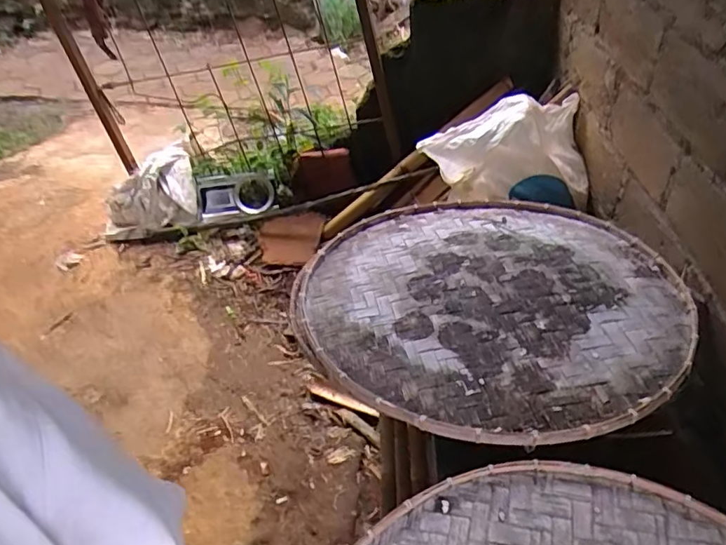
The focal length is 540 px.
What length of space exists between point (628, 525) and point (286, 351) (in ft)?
3.876

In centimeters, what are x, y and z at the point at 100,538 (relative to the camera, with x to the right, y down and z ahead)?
(-12.2, 12.4, 26.0)

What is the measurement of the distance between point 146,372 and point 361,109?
1.106 meters

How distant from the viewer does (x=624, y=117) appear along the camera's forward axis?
1244mm

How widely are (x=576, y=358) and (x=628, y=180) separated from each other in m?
0.607

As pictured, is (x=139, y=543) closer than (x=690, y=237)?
Yes

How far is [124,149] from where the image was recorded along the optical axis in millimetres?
1803

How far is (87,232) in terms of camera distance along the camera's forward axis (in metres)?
2.041

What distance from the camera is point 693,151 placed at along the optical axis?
0.990 meters

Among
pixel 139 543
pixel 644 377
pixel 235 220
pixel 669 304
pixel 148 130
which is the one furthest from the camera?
pixel 148 130

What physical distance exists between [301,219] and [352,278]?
0.962 metres

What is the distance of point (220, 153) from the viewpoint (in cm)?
204.0

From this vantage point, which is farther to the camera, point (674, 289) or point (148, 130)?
point (148, 130)

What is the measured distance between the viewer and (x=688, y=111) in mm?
986

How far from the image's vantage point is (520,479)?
72.3cm

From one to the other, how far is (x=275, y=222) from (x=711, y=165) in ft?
4.586

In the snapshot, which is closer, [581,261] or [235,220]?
[581,261]

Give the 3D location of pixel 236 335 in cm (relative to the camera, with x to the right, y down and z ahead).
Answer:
(-39.4, 19.9, 173.7)

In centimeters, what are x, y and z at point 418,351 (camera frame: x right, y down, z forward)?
(9.1, 13.0, 88.7)

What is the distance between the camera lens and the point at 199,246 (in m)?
1.930

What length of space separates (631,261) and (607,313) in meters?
0.191

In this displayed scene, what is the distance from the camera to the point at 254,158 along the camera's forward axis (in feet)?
6.680

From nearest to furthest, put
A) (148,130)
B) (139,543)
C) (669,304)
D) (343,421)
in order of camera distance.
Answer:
(139,543) < (669,304) < (343,421) < (148,130)
